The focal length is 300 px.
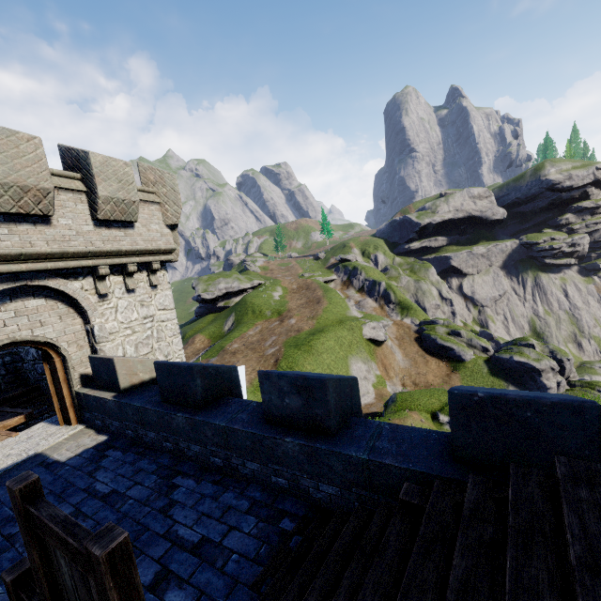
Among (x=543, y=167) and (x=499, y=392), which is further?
(x=543, y=167)

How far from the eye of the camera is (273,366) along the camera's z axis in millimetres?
33062

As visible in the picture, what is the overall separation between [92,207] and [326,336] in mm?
28771

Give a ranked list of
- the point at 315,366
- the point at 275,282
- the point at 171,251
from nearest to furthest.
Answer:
the point at 171,251, the point at 315,366, the point at 275,282

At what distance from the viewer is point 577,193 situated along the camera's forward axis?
205ft

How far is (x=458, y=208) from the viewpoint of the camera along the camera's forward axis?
66.5m

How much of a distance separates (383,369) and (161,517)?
34.1 meters

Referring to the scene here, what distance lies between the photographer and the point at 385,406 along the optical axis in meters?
26.3

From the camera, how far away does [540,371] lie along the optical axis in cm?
3167

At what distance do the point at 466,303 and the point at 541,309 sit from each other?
48.9 ft

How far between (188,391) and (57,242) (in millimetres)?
5422

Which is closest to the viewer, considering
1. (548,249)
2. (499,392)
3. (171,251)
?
(499,392)

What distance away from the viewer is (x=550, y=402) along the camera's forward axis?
10.3 ft

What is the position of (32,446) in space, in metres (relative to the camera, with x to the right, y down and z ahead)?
(-6.94, 3.78, 7.77)

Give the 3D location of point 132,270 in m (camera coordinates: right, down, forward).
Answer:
(-5.56, -0.98, 9.96)

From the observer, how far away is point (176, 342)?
11906mm

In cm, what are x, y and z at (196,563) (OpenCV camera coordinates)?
(-140, 354, 404)

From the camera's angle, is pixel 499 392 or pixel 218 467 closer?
pixel 499 392

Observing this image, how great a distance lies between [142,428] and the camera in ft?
23.0

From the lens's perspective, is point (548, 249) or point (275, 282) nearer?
point (275, 282)

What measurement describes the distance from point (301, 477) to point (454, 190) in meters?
83.1

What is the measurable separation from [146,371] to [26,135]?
6.27 m

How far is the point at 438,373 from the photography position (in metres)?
36.4
